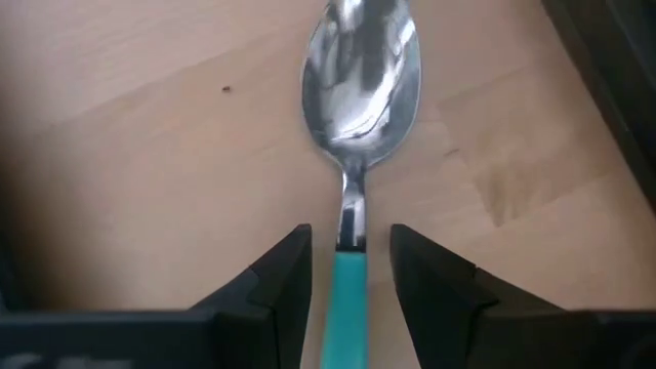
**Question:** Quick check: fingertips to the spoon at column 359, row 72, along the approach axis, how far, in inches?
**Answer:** 0.7 in

